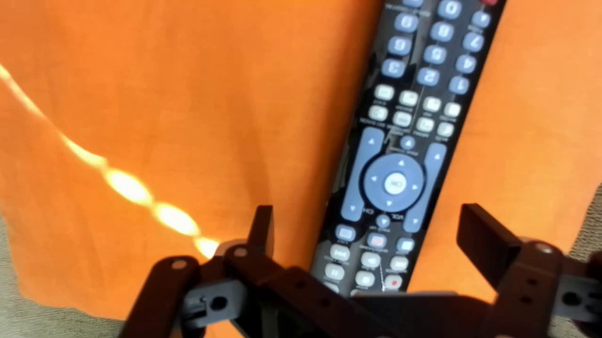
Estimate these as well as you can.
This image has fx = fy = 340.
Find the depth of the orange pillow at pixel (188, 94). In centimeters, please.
~14.8 cm

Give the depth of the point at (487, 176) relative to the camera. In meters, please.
~0.169 m

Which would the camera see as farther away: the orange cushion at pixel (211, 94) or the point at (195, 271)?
The orange cushion at pixel (211, 94)

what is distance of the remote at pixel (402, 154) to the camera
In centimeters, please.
~14.2 cm

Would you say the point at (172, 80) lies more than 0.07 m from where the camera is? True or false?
True

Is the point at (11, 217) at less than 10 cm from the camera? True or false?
False

